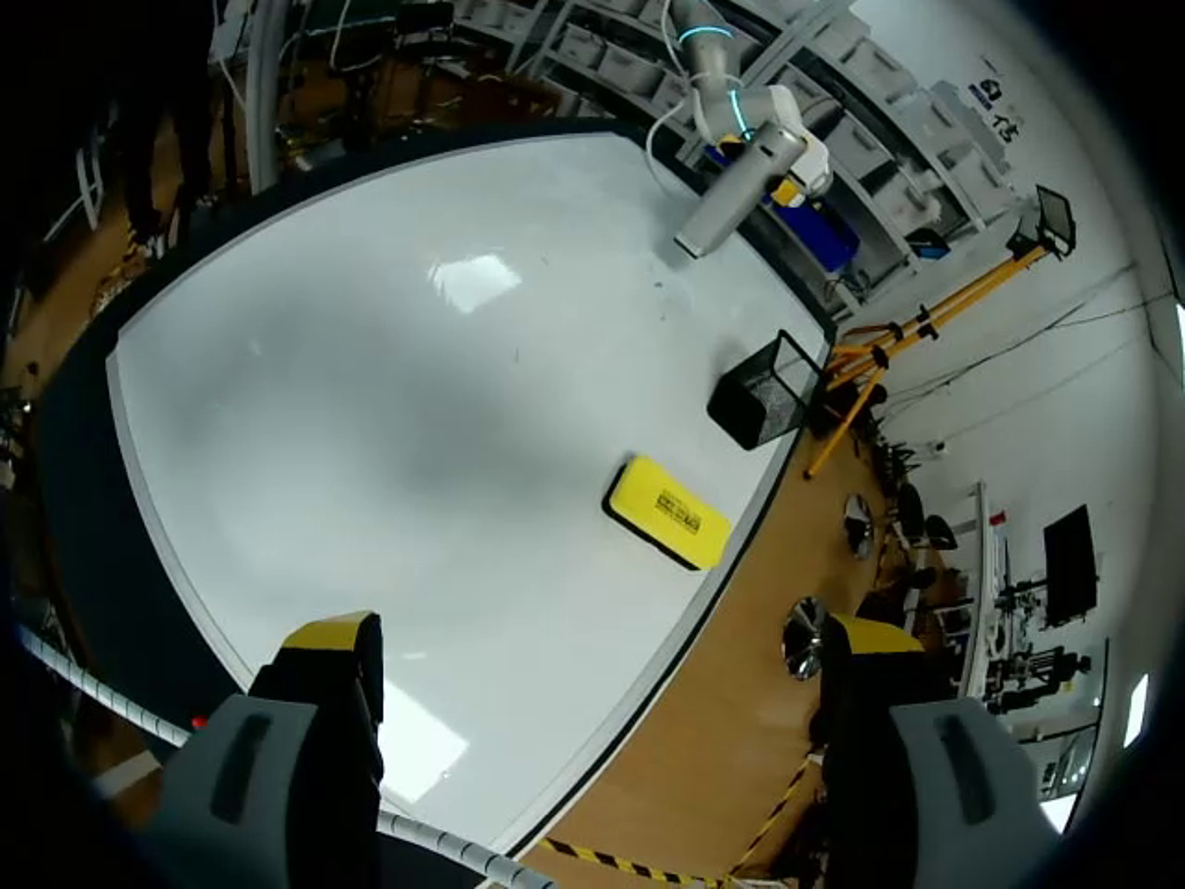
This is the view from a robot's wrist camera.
Prompt: With pixel columns counted from the left edge, is the centre column minus the whiteboard near (373,410)'s column positive or negative?
Response: Positive

Prompt: Which side edge of the frame is the whiteboard near (373,410) closest to: left or right?
Response: Left

